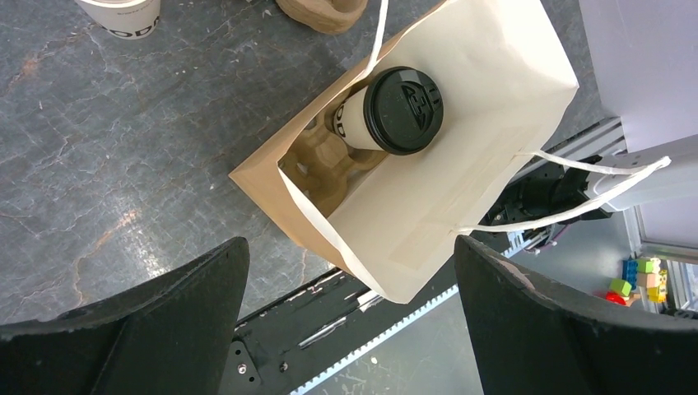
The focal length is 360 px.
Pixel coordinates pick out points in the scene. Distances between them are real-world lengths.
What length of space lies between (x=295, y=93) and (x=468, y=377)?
0.523 metres

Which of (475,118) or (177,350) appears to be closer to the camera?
(177,350)

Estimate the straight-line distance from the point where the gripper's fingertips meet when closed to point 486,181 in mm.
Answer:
151

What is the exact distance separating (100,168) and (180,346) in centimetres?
36.3

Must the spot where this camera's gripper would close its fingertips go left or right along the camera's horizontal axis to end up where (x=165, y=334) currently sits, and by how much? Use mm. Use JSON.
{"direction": "left", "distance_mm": 42}

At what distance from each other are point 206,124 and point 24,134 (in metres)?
0.165

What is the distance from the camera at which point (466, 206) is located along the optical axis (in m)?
0.250

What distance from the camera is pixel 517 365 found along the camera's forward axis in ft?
0.299

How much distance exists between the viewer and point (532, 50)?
0.267 metres

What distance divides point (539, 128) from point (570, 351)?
0.776 feet

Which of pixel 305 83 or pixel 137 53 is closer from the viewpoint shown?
pixel 137 53

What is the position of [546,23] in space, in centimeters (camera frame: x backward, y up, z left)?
(-25.2, 12.5, -13.7)

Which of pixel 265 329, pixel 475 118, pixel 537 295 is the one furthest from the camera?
pixel 265 329

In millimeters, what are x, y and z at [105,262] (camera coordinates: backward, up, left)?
(-373, -67, 264)

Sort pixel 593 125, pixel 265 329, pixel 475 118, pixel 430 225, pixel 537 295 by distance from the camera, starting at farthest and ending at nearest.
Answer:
pixel 593 125
pixel 265 329
pixel 475 118
pixel 430 225
pixel 537 295

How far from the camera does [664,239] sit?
0.752m

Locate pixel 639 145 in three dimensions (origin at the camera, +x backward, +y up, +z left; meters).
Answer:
(-0.717, 0.109, -0.581)

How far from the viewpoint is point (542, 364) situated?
0.079m

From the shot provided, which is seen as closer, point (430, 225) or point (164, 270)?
point (430, 225)

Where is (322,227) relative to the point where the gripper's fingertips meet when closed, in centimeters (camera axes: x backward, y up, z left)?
(-6.0, 0.2, 1.7)

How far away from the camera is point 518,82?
29.2 centimetres

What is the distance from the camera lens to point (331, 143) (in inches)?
17.07

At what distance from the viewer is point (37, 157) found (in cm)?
34.6

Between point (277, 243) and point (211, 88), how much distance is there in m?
0.200

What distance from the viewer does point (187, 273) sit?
9.9cm

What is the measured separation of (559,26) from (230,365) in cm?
76.6

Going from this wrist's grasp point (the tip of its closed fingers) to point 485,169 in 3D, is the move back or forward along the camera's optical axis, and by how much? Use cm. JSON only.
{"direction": "forward", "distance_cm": 12.6}
